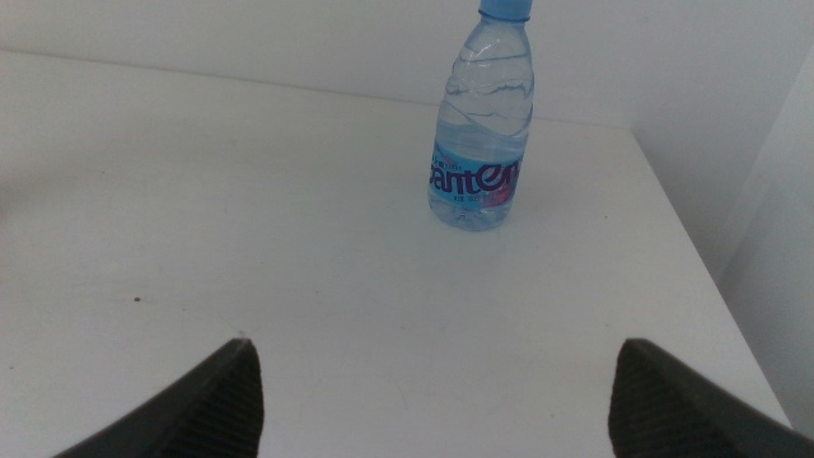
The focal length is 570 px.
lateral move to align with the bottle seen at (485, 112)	4.6cm right.
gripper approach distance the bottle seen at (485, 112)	28.9cm.
